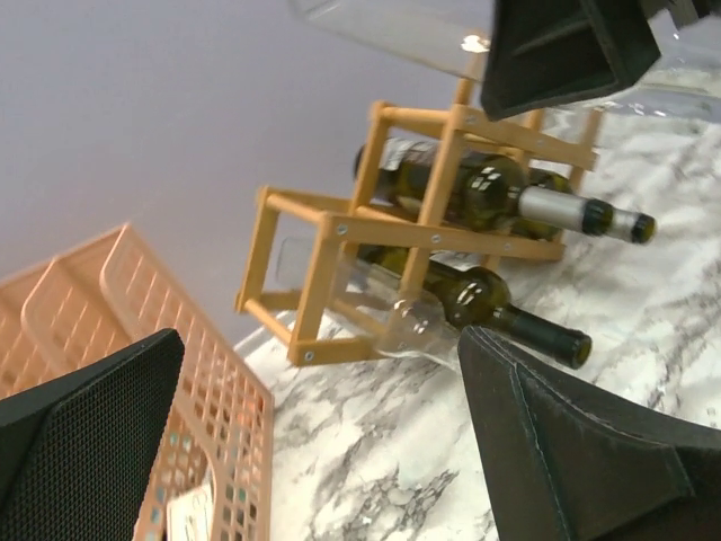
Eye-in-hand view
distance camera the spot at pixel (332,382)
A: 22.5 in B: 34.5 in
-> A
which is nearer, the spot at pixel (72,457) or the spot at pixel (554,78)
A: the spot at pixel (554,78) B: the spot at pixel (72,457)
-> B
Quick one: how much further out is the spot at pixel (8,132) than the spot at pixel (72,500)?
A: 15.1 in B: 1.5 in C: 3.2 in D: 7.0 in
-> A
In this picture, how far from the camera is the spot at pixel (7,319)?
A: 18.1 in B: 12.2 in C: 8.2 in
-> A
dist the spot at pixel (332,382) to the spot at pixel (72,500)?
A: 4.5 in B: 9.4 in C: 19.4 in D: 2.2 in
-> C
